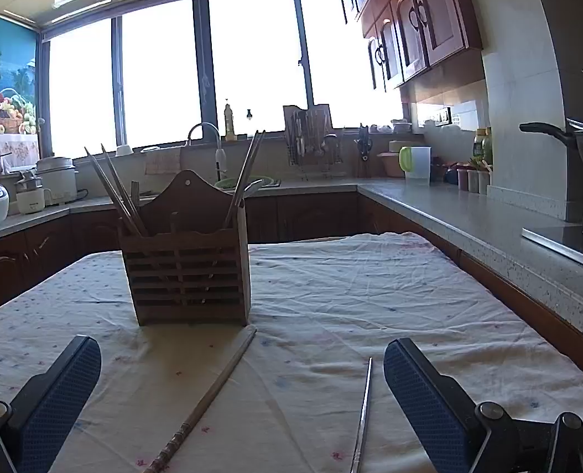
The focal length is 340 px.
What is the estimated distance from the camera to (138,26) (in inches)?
76.77

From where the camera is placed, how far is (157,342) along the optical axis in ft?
1.136

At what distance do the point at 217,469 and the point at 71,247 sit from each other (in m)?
1.682

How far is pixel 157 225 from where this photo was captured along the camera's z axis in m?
0.416

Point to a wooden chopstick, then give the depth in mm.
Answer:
[197, 410], 238 mm

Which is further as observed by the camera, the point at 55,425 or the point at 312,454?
the point at 312,454

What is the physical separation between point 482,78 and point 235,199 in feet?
4.294

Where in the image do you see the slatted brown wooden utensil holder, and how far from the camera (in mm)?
(190, 272), 377 mm

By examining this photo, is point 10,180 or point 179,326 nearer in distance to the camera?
point 179,326

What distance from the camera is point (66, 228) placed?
1.447 m

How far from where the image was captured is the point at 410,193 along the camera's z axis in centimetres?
108.5

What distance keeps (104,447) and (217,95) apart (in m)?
2.203

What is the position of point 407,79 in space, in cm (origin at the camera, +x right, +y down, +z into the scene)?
(54.9, -70.1, 136.9)

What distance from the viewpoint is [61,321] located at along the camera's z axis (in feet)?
1.249

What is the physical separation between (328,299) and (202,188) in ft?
0.722

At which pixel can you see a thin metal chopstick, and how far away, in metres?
(355, 457), 0.190 metres

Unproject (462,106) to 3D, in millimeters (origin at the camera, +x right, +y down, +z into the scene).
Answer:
(834, -609, 1398)

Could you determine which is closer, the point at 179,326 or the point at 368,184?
the point at 179,326

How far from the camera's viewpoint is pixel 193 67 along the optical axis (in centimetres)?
203.5

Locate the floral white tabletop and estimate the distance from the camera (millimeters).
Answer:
[371,302], 435 millimeters

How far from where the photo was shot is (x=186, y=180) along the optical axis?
1.383 ft
